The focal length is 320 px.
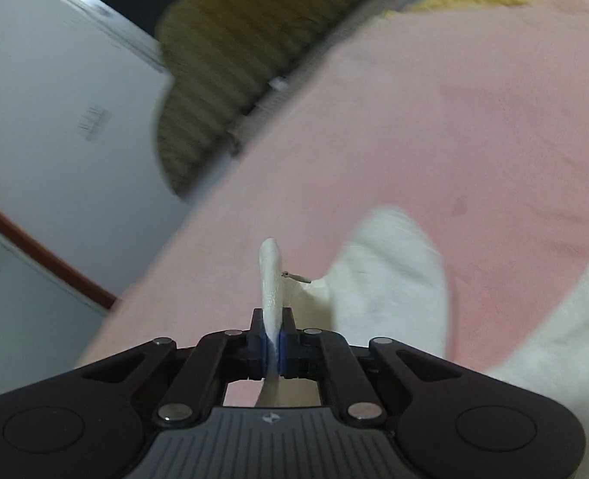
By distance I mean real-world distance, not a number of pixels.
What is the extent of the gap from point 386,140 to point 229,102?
111.5 cm

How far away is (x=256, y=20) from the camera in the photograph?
1.092 meters

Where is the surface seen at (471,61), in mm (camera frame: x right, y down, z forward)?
(170, -167, 239)

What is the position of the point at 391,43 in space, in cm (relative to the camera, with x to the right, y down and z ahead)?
(14.9, -29.1, 40.6)

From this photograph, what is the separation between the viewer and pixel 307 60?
1160 millimetres

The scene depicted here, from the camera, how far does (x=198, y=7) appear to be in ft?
3.360

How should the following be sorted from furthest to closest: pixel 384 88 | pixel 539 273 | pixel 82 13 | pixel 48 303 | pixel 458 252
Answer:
pixel 48 303 → pixel 82 13 → pixel 384 88 → pixel 458 252 → pixel 539 273

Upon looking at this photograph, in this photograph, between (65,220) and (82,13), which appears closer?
(82,13)

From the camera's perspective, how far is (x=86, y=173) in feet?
4.170

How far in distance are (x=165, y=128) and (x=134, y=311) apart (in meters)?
0.922

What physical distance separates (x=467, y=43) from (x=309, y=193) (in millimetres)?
244

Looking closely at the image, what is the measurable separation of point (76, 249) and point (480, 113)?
1.747m

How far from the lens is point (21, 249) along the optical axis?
1266 millimetres

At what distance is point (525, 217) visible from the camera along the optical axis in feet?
0.459

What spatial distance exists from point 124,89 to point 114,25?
32.1 centimetres

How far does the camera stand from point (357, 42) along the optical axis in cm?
53.5

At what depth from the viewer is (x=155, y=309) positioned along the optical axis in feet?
1.640

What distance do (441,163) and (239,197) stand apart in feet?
1.141

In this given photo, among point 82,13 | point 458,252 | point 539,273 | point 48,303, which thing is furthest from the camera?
point 48,303

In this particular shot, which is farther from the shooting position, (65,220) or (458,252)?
(65,220)

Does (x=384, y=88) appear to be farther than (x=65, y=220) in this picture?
No

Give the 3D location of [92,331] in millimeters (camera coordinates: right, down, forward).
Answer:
(-985, 455, 1320)

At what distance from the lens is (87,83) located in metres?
1.104
